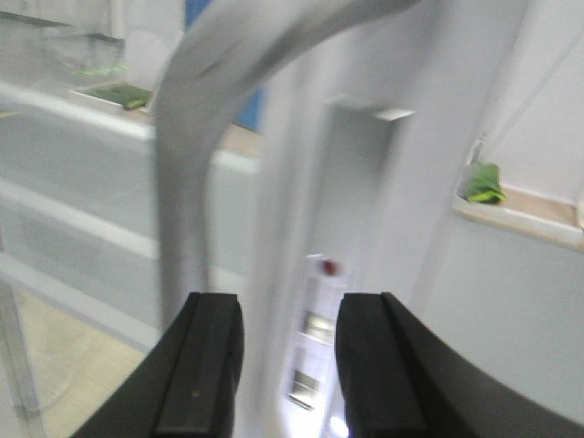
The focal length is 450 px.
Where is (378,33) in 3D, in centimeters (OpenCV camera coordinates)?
(3.4, -6.8, 18.0)

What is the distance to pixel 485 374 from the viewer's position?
7.9 cm

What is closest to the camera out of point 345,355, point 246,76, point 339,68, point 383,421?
point 383,421

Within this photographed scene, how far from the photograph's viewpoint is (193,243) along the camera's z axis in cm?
21.3

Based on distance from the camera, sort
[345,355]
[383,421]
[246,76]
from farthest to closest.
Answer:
[246,76] → [345,355] → [383,421]

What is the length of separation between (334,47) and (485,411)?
0.15m

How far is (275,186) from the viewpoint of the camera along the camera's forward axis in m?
0.21

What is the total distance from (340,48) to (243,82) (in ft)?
0.17

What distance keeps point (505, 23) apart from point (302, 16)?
8.4 cm

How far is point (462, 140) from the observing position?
185 mm

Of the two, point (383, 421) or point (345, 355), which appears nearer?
point (383, 421)

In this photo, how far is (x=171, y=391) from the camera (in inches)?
3.02

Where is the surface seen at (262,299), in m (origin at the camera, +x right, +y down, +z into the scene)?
(-0.016, 0.051, 0.240)

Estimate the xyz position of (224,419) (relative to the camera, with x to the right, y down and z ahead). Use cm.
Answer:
(-1.2, 3.7, 7.9)

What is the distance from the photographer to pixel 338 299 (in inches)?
8.79

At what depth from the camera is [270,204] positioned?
21.8cm

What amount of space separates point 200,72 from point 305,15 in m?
0.04

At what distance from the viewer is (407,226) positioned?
0.20 meters

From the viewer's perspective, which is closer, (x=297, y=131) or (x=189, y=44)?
(x=189, y=44)

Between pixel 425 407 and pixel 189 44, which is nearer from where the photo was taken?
pixel 425 407

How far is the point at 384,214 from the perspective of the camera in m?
0.20

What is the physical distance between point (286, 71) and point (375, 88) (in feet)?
0.12
